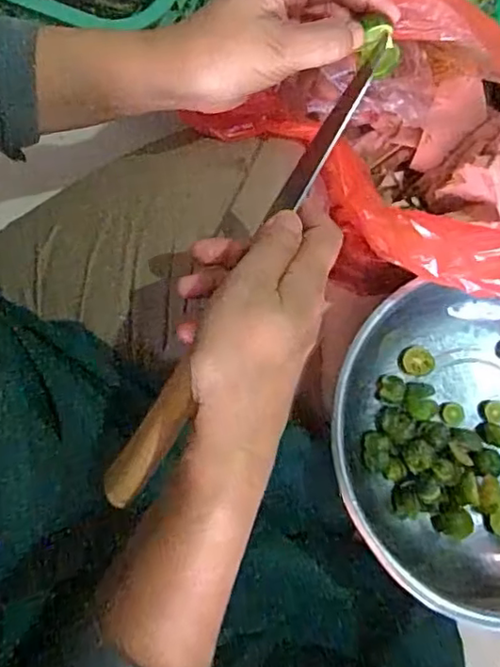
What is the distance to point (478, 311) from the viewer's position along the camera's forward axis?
20.88 inches

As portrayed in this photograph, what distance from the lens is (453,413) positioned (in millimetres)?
541

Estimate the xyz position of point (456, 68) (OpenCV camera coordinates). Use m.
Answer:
(0.155, -0.198, 0.399)

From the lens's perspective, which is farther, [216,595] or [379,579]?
[379,579]

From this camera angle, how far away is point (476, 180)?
41.2 centimetres

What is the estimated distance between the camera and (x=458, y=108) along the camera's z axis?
1.398ft

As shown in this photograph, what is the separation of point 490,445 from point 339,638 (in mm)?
194

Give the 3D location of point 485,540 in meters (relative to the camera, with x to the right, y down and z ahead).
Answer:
(0.199, 0.161, 0.533)

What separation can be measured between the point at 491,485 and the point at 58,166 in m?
0.481

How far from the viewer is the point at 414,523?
545mm

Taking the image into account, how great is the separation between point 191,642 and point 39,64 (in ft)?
0.943

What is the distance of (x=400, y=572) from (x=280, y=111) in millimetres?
351

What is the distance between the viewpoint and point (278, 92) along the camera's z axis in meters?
0.424

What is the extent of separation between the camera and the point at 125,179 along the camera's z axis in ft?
1.413

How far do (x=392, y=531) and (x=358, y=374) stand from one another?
4.96 inches

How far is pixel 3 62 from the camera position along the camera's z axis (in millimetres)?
302

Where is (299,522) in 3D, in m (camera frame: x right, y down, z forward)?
(0.044, 0.140, 0.519)

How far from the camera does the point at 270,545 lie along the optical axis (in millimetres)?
500

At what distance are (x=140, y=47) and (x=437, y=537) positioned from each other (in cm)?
45.2
